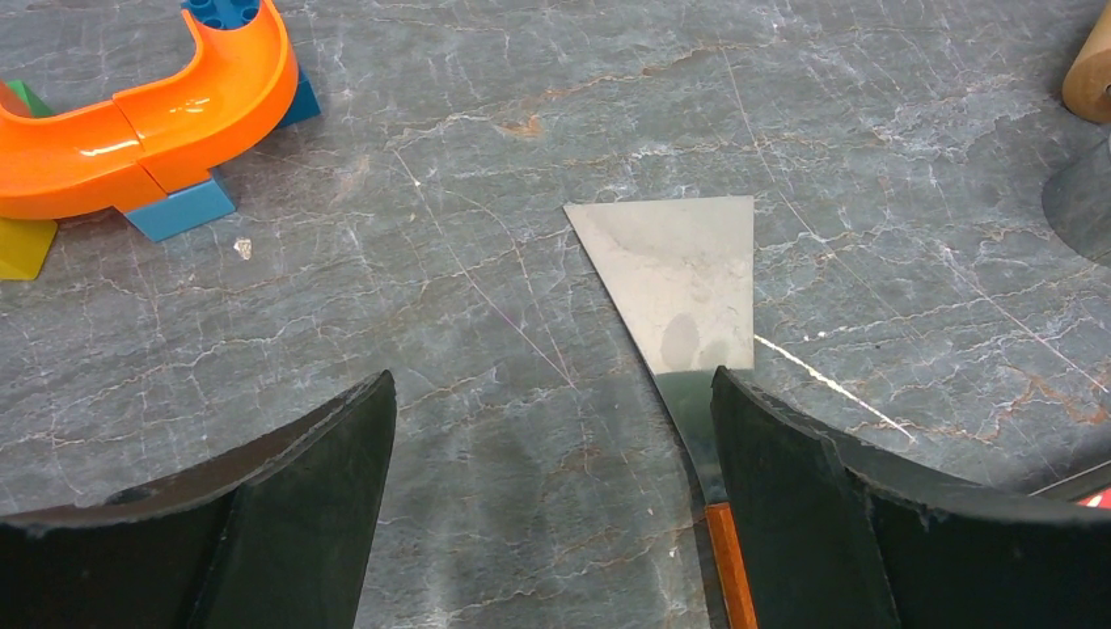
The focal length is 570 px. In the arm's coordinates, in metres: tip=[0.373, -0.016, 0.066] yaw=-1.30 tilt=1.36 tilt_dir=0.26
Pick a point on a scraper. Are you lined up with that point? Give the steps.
Scraper: at (668, 248)
Going straight down, the gripper lands at: (549, 440)
Error right in the picture ≈ 0.048 m
Error up in the picture ≈ 0.079 m
Picture right, in the arm's axes = (cos(yaw), sin(yaw)) = (cos(-1.30), sin(-1.30)) = (0.267, -0.964)
Picture up, in the arm's axes = (-sin(yaw), cos(yaw)) = (0.964, 0.267)
Move = error right * picture right + error up * picture up = 0.048 * (0.267, -0.964) + 0.079 * (0.964, 0.267) = (0.089, -0.025) m
Goal = tip + move = (0.373, -0.016) + (0.089, -0.025) = (0.462, -0.041) m
Length of the move = sqrt(0.089^2 + (-0.025)^2) = 0.092 m
Lined up (within 0.02 m)? 0.092 >= 0.02, so no
